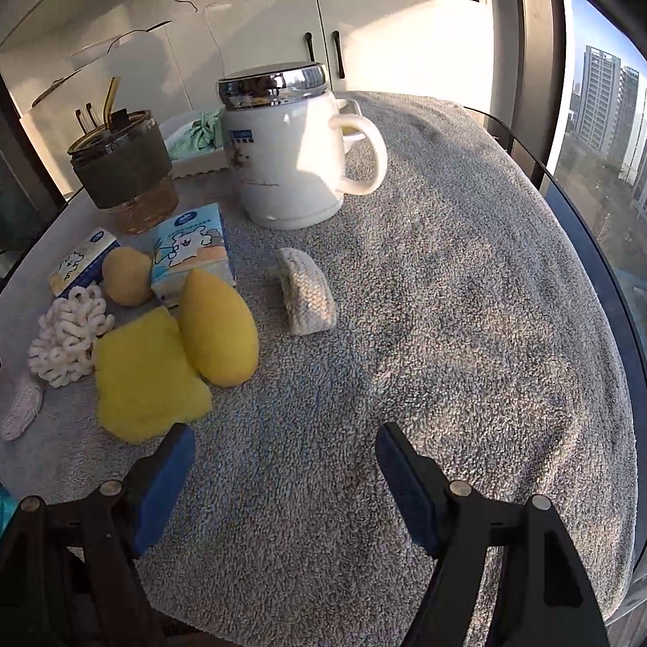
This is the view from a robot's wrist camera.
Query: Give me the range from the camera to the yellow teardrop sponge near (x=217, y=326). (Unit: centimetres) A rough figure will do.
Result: From the viewpoint of this photo, the yellow teardrop sponge near (x=217, y=326) is 14 cm away.
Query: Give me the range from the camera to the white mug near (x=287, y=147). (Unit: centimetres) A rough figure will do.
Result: From the viewpoint of this photo, the white mug near (x=287, y=147) is 16 cm away.
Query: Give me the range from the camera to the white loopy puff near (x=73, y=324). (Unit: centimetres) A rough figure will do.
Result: From the viewpoint of this photo, the white loopy puff near (x=73, y=324) is 16 cm away.
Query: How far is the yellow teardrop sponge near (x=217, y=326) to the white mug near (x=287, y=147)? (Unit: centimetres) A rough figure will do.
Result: A straight line from the yellow teardrop sponge near (x=217, y=326) to the white mug near (x=287, y=147) would be 12 cm long.
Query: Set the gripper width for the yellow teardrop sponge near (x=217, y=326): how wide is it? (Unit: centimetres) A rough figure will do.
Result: To fit around the yellow teardrop sponge near (x=217, y=326), the fingers should spread 4 cm.
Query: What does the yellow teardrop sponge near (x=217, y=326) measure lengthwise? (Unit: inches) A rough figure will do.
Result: Along its longest axis, the yellow teardrop sponge near (x=217, y=326) measures 2 in.
